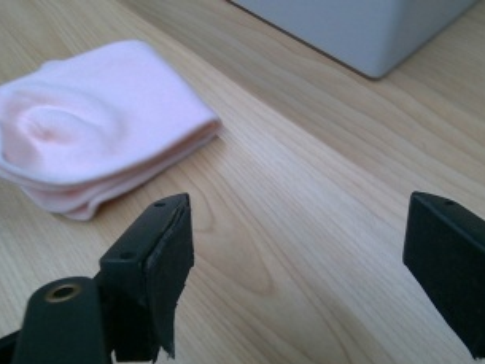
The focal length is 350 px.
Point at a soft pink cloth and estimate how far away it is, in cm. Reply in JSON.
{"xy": [77, 131], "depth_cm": 15.5}
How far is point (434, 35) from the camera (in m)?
0.21
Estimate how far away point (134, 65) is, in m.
0.18
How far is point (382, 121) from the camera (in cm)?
17.9
